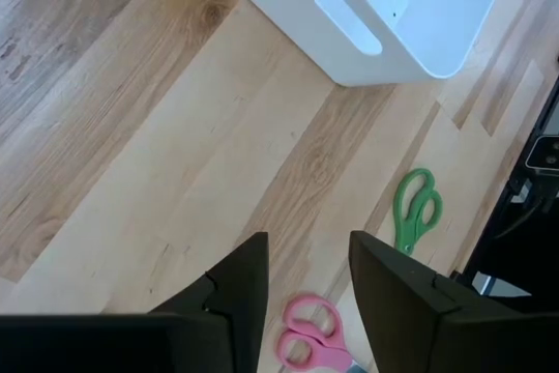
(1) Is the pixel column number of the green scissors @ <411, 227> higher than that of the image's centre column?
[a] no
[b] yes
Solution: b
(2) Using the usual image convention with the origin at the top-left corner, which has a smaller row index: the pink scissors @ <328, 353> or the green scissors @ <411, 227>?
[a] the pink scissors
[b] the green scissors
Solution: b
